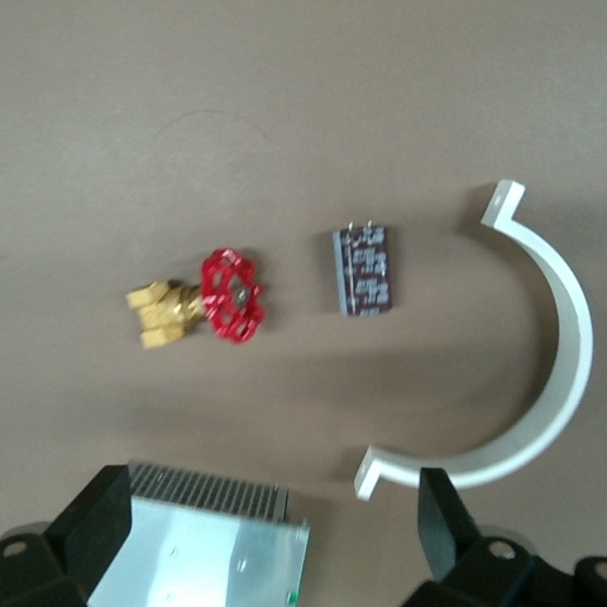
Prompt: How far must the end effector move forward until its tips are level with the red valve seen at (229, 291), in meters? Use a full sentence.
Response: The approach-axis offset between the TCP and the red valve seen at (229, 291) is 0.093 meters.

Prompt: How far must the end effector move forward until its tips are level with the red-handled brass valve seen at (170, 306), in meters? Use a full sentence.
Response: The approach-axis offset between the TCP and the red-handled brass valve seen at (170, 306) is 0.112 meters.

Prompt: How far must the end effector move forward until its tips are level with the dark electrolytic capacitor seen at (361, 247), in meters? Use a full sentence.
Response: The approach-axis offset between the TCP and the dark electrolytic capacitor seen at (361, 247) is 0.101 meters.

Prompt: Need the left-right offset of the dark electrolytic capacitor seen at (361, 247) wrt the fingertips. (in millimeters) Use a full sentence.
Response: I need to move sideways to line up with the dark electrolytic capacitor seen at (361, 247), and the move is 39 millimeters right.

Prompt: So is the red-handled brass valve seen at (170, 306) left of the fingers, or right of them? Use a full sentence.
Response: With the gripper as reference, the red-handled brass valve seen at (170, 306) sits to the left.

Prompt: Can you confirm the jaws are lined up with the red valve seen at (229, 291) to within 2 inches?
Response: no

